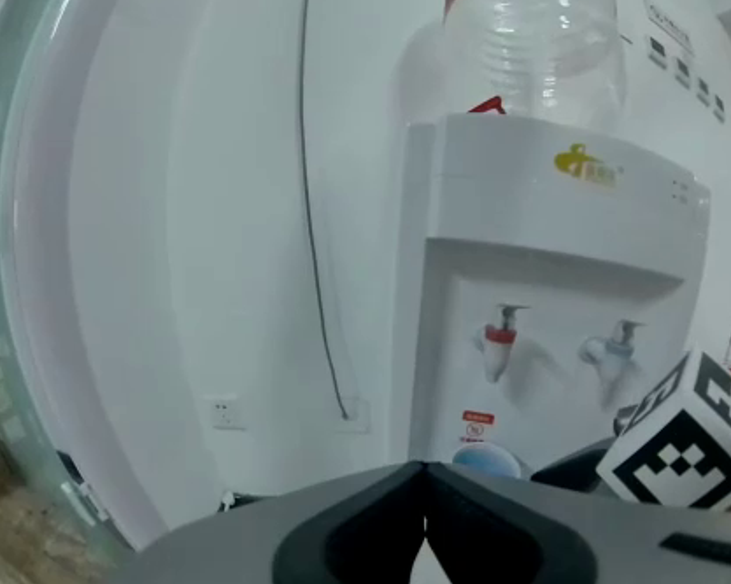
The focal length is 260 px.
need distance point (x=609, y=398) to the cup seen at (x=489, y=462)
Reply in plain English.

That's roughly 15.5 cm.

Need depth of the cup seen at (x=489, y=462) from the camera. Reply in plain English.

Roughly 23.3 cm.

How far does the camera sit from point (x=397, y=277)? Reply in plain English.

Close to 22.4 cm.

